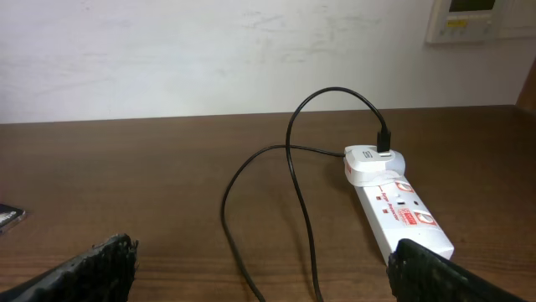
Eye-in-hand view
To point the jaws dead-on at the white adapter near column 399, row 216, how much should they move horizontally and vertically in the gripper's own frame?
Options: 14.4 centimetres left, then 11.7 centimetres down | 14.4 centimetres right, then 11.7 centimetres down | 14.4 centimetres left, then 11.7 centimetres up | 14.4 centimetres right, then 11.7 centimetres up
14.4 centimetres right, then 11.7 centimetres down

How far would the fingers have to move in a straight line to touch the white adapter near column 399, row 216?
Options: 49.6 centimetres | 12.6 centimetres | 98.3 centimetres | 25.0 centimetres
25.0 centimetres

